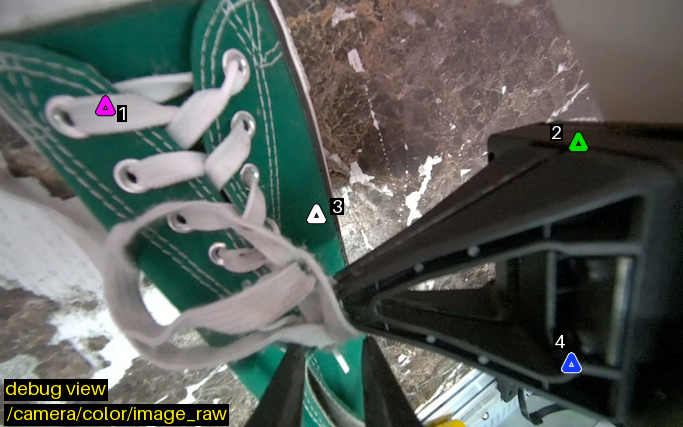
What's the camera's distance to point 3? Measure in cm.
Close to 11.0 cm.
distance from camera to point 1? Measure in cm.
About 6.2 cm from the camera.
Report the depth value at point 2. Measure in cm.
Roughly 6.9 cm.
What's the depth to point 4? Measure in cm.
About 6.1 cm.
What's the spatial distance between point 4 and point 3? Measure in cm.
About 9.1 cm apart.
